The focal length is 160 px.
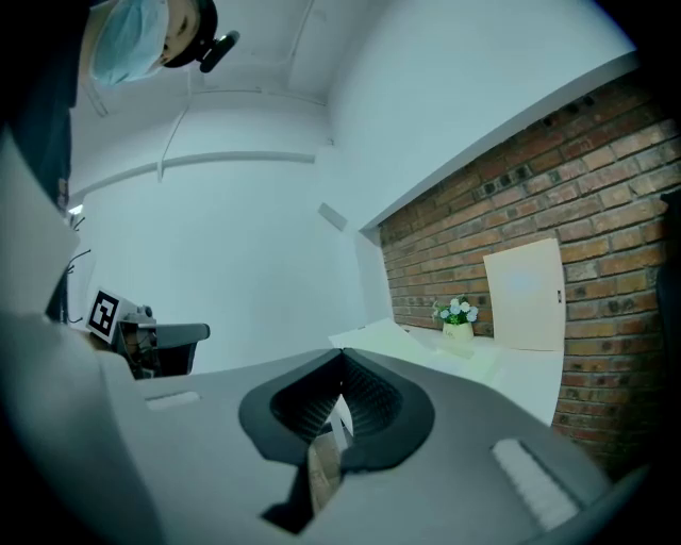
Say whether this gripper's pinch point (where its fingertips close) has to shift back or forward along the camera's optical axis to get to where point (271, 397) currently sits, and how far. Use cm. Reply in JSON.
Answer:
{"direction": "back", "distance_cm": 6.1}

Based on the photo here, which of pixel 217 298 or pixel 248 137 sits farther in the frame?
pixel 248 137

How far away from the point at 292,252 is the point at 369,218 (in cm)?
52.3

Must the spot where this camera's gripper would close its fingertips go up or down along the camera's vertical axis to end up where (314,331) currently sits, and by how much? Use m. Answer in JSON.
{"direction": "down", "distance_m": 0.328}

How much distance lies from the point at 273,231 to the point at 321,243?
1.065 ft

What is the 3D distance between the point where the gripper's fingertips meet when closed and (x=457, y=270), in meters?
0.710

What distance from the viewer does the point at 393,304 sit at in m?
1.025

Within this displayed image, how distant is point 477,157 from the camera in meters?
0.440

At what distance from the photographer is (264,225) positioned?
3.125ft

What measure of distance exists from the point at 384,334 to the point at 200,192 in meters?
1.396

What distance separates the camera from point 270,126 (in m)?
1.026

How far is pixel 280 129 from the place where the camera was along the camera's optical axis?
1055 mm

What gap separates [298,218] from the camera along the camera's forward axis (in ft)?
3.458

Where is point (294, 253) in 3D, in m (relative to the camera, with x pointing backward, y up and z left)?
(-0.995, 0.096, 0.316)

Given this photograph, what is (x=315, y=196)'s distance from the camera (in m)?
1.140

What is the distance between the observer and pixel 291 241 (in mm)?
1003

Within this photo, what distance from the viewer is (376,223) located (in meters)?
0.975

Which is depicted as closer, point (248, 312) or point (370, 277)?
point (248, 312)

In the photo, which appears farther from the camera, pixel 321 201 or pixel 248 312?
pixel 321 201

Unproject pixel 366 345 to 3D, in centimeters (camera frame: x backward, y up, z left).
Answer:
(-59.5, -30.0, -8.8)

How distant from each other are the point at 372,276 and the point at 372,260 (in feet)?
0.354

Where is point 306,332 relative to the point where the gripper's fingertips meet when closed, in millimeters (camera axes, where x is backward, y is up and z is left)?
(-813, -330, 216)

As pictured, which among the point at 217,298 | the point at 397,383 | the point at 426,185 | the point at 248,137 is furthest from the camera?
the point at 248,137

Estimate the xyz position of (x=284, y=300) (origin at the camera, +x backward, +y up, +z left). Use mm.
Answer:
(-912, -188, 351)

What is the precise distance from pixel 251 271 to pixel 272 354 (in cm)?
49.7

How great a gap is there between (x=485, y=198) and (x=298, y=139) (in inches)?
54.09

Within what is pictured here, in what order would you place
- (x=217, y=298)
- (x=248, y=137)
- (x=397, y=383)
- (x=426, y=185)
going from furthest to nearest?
(x=248, y=137), (x=217, y=298), (x=426, y=185), (x=397, y=383)
